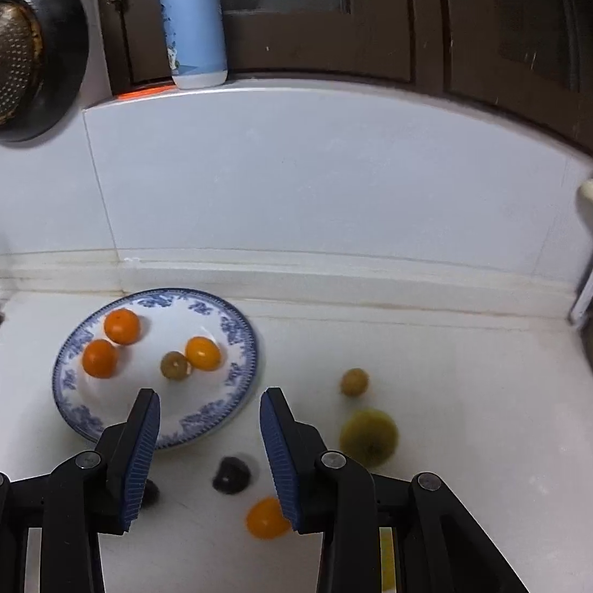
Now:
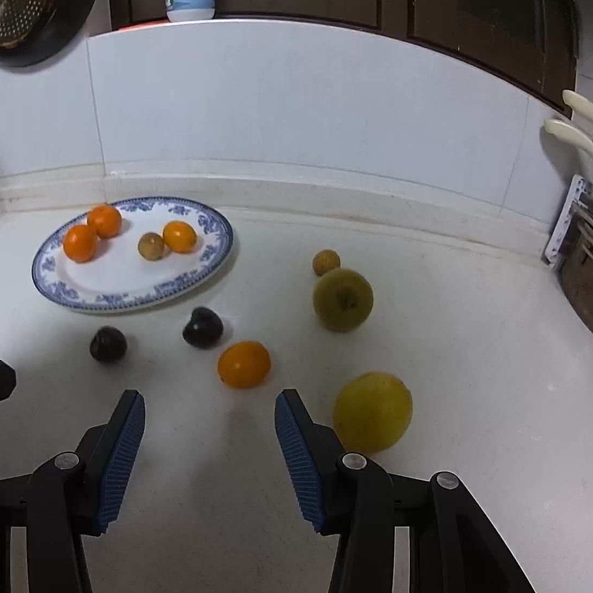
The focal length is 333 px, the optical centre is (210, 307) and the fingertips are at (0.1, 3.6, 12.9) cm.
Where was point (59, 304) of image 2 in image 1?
[86, 437]
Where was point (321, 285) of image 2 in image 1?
[348, 433]
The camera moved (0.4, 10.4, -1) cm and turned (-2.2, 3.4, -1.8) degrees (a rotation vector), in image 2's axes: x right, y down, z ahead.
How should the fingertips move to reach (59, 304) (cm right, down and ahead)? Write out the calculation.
Same point in image 1: (86, 437)
Lens distortion: too large to triangulate
Estimated depth: about 26.7 cm
Right of the camera: about -13.0 cm
Down from the camera: about -0.3 cm
Offset = (right, down, depth) - fingertips = (-13.0, -0.3, 26.7) - (0.1, 3.6, 12.9) = (-13.1, -3.9, 13.8) cm
Between the fingers? no
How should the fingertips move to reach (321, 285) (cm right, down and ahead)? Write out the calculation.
Same point in image 1: (348, 433)
Lens distortion: too large to triangulate
Estimated depth: about 24.0 cm
Right of the camera: about 8.4 cm
Down from the camera: about -1.6 cm
Offset = (right, down, depth) - fingertips = (8.4, -1.6, 24.0) - (0.1, 3.6, 12.9) = (8.3, -5.2, 11.1) cm
Between the fingers? no
